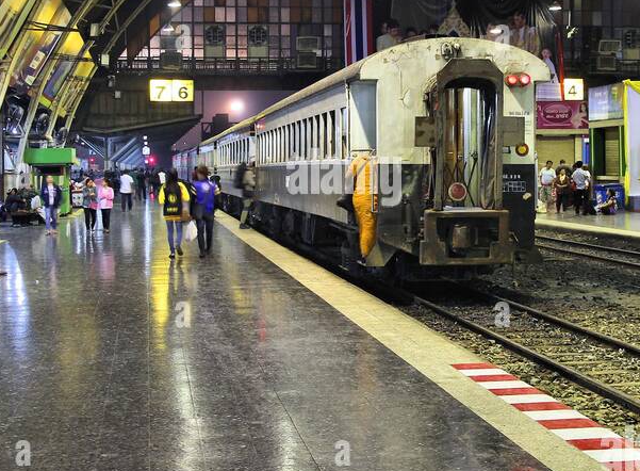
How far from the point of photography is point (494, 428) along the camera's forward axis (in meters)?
6.58

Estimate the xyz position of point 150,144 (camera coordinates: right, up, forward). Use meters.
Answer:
(-10.46, 5.64, 62.91)

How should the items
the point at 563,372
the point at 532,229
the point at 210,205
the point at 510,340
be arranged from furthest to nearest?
1. the point at 210,205
2. the point at 532,229
3. the point at 510,340
4. the point at 563,372

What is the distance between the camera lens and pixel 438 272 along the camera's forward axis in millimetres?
15007

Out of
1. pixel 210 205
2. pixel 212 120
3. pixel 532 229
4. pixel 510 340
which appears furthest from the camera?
pixel 212 120

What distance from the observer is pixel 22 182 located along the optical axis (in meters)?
35.7

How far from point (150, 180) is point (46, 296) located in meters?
47.5

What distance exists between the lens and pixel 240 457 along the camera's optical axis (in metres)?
5.95

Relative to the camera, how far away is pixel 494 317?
1245 cm

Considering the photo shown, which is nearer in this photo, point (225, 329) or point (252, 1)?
point (225, 329)

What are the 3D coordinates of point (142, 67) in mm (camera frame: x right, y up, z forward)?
(-8921, 8429, 51064)

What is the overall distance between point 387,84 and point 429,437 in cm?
752

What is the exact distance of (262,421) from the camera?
6.82 m

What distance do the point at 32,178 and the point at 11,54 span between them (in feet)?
34.1

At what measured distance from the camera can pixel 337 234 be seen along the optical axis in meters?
17.2

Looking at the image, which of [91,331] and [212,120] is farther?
[212,120]

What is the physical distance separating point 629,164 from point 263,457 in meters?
25.7

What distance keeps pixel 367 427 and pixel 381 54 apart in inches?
300

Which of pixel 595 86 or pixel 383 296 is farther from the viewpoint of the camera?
pixel 595 86

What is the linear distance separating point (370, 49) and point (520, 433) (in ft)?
127

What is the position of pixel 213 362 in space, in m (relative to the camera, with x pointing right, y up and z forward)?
(-0.94, -1.13, 9.00)

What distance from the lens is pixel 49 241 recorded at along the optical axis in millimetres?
25089

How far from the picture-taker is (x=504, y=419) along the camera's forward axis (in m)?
6.83
